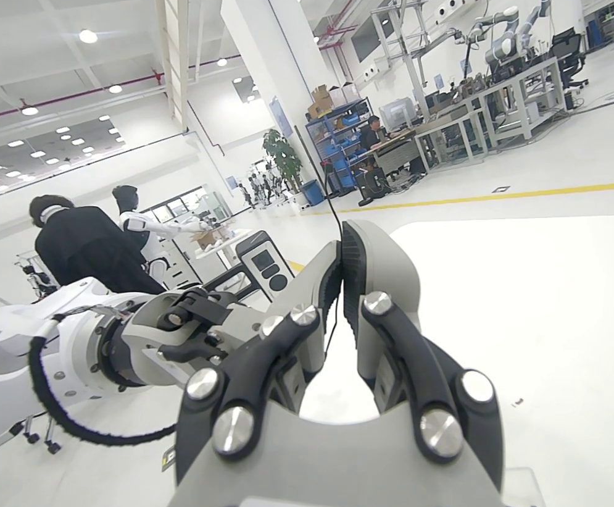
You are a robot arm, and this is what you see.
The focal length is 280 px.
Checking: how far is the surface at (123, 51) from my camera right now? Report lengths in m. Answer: approx. 5.64 metres
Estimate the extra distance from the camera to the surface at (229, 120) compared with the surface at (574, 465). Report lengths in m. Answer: approx. 6.22 metres
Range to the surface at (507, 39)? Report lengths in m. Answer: approx. 2.77 metres
